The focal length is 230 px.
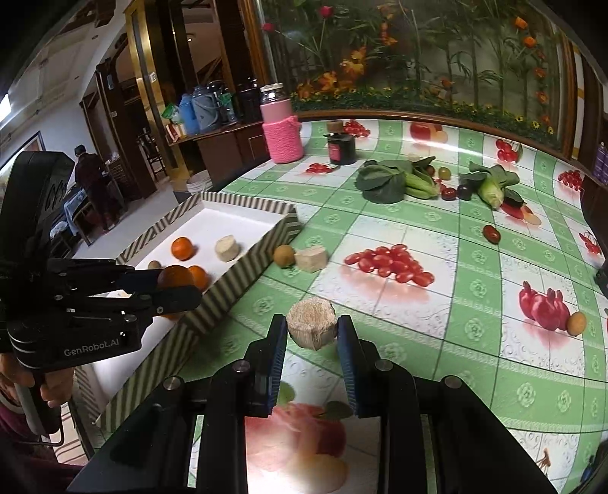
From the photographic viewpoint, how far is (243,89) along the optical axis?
1.195 meters

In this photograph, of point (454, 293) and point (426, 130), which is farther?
point (426, 130)

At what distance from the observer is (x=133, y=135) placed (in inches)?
95.35

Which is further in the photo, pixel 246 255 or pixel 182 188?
pixel 182 188

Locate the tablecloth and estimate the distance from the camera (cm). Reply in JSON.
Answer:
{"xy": [448, 235], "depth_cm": 24.9}

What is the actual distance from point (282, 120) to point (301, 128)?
18.9 centimetres

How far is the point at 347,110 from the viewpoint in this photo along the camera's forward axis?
106.5 centimetres

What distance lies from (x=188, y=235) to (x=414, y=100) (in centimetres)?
122.6

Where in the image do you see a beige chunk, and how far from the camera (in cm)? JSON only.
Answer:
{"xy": [311, 327], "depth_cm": 11.0}

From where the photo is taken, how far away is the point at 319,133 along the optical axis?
56.8 cm

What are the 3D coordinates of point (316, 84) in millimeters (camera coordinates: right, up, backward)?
(37, 1003, -1048)

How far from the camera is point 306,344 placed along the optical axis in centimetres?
12.0

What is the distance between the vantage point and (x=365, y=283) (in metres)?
0.222

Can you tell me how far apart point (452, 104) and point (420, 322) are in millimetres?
1217

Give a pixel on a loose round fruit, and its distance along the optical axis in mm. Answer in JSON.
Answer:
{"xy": [284, 256], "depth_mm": 242}

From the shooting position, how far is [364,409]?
6.6cm

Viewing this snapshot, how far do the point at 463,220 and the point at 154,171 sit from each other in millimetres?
4741

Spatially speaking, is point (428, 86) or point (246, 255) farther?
point (428, 86)

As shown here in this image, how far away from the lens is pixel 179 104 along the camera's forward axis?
136.4cm

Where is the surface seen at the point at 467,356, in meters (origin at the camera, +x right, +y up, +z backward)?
(0.128, -0.077, -0.148)
